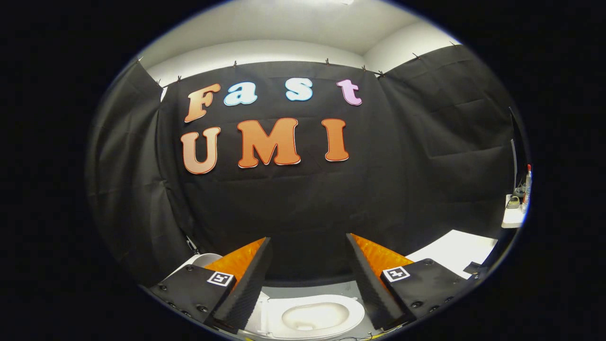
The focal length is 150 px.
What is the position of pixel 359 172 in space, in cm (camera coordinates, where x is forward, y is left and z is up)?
(100.5, -34.8, 3.6)

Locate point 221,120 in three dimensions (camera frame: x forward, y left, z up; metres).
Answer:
(0.873, 0.581, 0.442)

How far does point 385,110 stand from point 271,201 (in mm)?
1279

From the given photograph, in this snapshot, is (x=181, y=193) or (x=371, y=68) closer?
(x=181, y=193)

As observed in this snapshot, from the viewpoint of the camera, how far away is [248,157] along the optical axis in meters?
0.869

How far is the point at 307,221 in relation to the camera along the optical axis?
0.939 metres

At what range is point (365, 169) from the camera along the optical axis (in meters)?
1.019

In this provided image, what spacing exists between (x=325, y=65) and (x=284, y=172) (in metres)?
1.321

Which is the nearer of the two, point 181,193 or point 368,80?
point 181,193

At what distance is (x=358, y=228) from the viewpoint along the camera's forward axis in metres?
0.989

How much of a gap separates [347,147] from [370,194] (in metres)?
0.410

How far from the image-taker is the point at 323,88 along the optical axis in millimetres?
1062

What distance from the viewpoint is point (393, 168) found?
1058mm

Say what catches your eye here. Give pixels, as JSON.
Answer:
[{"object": "toilet", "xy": [315, 316]}]

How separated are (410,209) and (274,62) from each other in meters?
1.921

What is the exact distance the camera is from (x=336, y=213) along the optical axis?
38.03 inches

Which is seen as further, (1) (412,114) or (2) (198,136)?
(1) (412,114)

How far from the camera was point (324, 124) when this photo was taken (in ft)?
3.243
